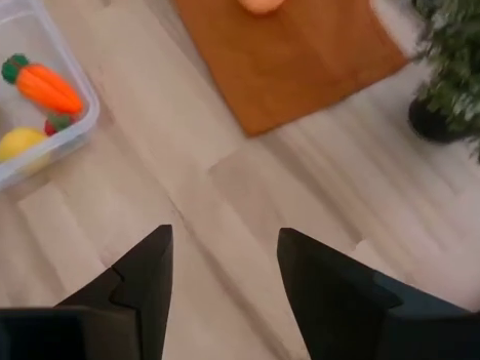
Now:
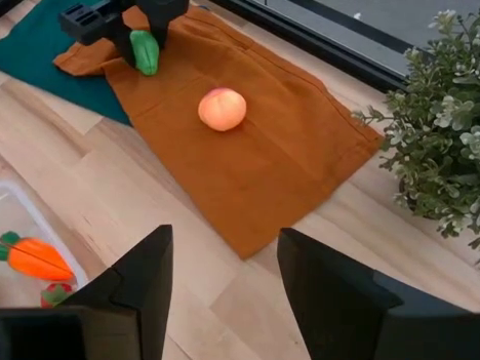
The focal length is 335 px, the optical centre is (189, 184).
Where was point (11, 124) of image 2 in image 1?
out of view
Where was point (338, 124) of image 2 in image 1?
[371, 35]
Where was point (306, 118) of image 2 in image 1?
[341, 21]
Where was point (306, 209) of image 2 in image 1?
[319, 105]
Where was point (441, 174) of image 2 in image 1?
[469, 68]
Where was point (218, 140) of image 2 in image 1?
[250, 21]
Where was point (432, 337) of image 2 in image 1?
on the gripper
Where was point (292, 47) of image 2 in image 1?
out of view
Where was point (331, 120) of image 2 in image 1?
[365, 29]
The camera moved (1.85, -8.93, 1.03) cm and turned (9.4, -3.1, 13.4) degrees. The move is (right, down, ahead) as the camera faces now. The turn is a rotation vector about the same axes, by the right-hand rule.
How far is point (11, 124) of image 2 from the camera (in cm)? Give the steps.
In image 1: out of view, so can't triangulate
Depth: about 47.1 cm
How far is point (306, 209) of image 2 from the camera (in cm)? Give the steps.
In image 1: (319, 105)
Lens distortion: small
Without the rotation = (319, 105) rotated by (-9.4, 3.1, -13.4) degrees = (320, 130)
Parallax in y = 130 - 209 = -79 px
Pixels from centre = 130 - 184 = -54 px
Depth = (focal length * move down - pixels from centre * move ahead) / parallax = (335 * (-8.93) - (-54) * 1.03) / (-79) = (-2991.55 - (-55.62)) / (-79) = -2935.93 / (-79) = 37.2 cm
